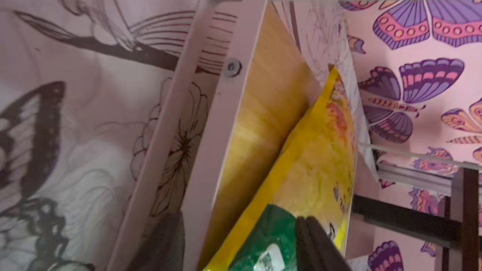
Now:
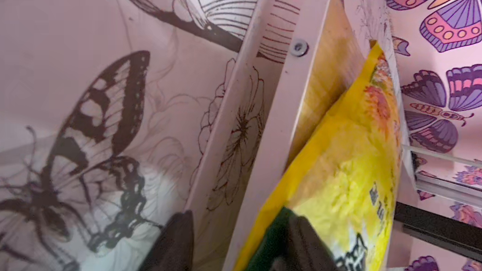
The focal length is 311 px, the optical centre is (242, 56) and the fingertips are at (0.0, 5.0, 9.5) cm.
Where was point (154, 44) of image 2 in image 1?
[70, 73]
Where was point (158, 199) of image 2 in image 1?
[83, 237]
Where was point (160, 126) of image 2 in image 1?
[82, 159]
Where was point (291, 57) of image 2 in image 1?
[224, 77]
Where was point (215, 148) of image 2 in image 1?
[149, 173]
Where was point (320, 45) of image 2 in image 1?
[255, 65]
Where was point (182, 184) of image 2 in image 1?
[113, 216]
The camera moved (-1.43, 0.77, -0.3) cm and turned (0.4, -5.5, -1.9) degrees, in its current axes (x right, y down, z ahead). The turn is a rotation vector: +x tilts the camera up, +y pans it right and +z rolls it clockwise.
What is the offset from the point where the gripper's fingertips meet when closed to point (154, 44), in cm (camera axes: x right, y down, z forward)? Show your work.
Same point in image 1: (70, 73)
Lens distortion: small
Corrected for the turn = (70, 73) rotated by (-0.4, 5.5, 1.9) degrees = (107, 69)
Parallax in x = 107 - 154 = -47 px
Pixels from centre = 107 - 242 = -135 px
Depth = (focal length × move right - pixels from centre × move ahead) / parallax = (311 × (-1.43) - (-135) × (-0.3)) / (-47) = (-444.73 - 40.5) / (-47) = -485.23 / (-47) = 10.3 cm
Right of the camera = (x - centre x) × depth / focal length = (154 - 242) × 10.3 / 311 = -2.9 cm
Down from the camera = (y - centre y) × depth / focal length = (44 - 56) × 10.3 / 311 = -0.4 cm
From the fingertips = (right, down, depth) - fingertips = (-2.9, -0.4, 10.3) - (0.0, 5.0, 9.5) = (-2.9, -5.4, 0.8) cm
Between the fingers? no
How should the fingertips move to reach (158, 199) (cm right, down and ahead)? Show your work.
Same point in image 1: (83, 237)
Lens distortion: small
Corrected for the turn = (83, 237) rotated by (-0.4, 5.5, 1.9) degrees = (113, 227)
Parallax in x = 113 - 158 = -45 px
Pixels from centre = 113 - 242 = -129 px
Depth = (focal length × move right - pixels from centre × move ahead) / parallax = (311 × (-1.43) - (-129) × (-0.3)) / (-45) = (-444.73 - 38.7) / (-45) = -483.43 / (-45) = 10.7 cm
Right of the camera ≈ -2.9 cm
Down from the camera ≈ 4.7 cm
From the fingertips = (right, down, depth) - fingertips = (-2.9, 4.7, 10.7) - (0.0, 5.0, 9.5) = (-2.9, -0.3, 1.2) cm
Between the fingers? maybe
